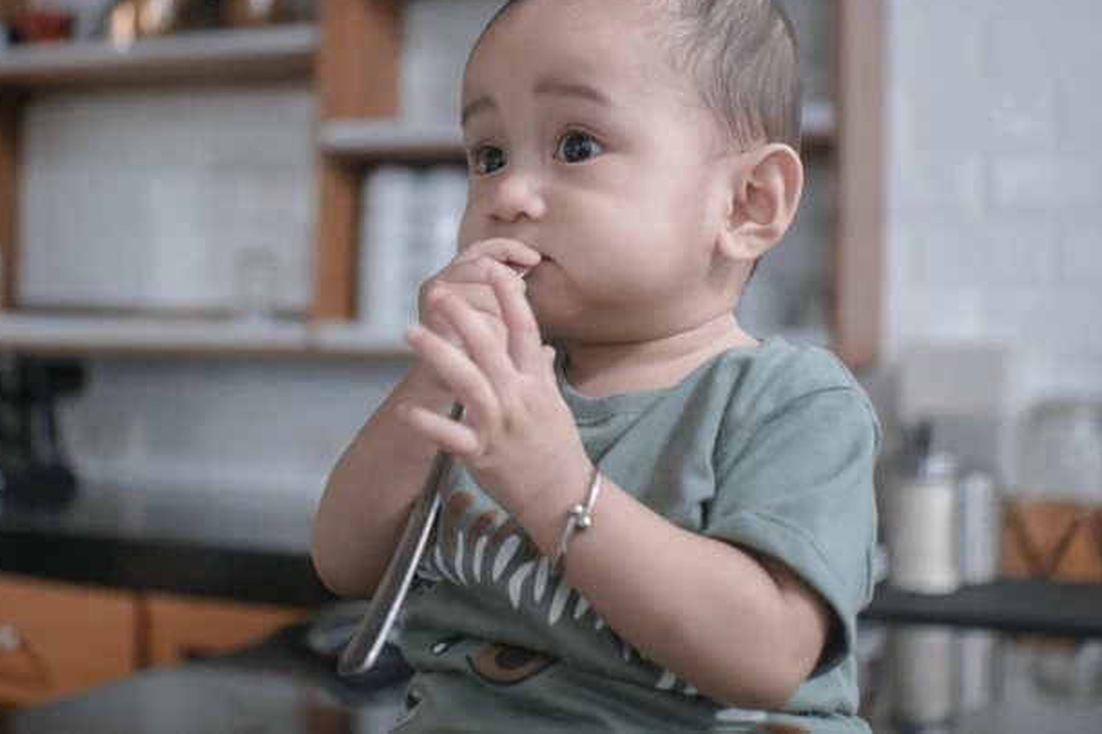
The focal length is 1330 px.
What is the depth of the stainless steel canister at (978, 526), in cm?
172.6
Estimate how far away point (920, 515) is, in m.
1.663
